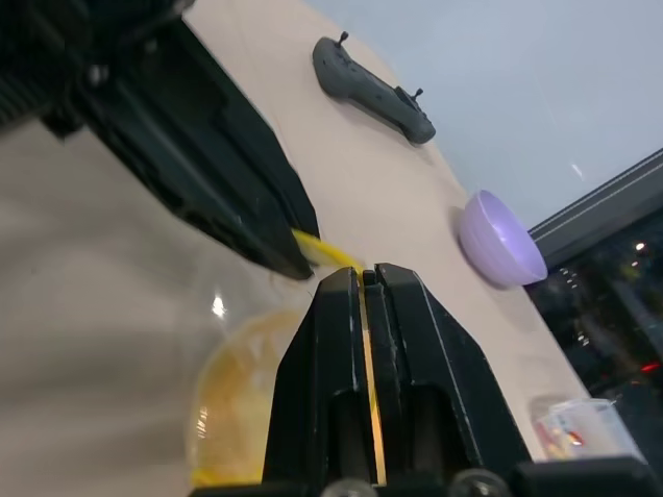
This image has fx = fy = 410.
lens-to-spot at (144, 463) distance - 15.3 cm
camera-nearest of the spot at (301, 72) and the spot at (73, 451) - the spot at (73, 451)
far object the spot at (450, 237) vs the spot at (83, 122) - the spot at (450, 237)
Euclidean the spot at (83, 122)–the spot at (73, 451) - 11.3 cm
